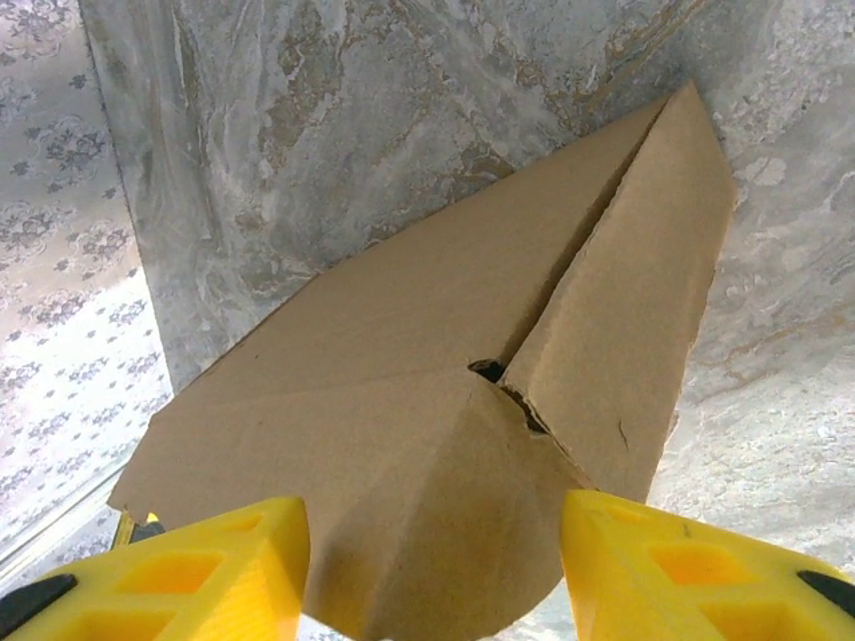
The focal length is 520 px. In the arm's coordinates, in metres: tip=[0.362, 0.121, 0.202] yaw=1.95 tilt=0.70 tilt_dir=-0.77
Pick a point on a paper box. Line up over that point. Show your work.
Paper box: pixel (482, 366)
Going straight down, the gripper lands at: (435, 518)
Error right in the image ~ -0.011 m (as if seen from straight overhead; perspective puts the point's pixel right of the landing spot)
Error up in the image ~ 0.005 m
Image right, in the arm's axes = (cos(yaw), sin(yaw)) = (cos(1.95), sin(1.95)) = (-0.370, 0.929)
Image up, in the arm's axes = (-sin(yaw), cos(yaw)) = (-0.929, -0.370)
Move = error right * image right + error up * image up = -0.011 * (-0.370, 0.929) + 0.005 * (-0.929, -0.370) = (-0.001, -0.012) m
Target = tip + move = (0.362, 0.121) + (-0.001, -0.012) = (0.361, 0.109) m
Distance to move = sqrt((-0.001)**2 + (-0.012)**2) = 0.012 m
Lined up before moving (within 0.02 m)? 0.012 < 0.02, so yes
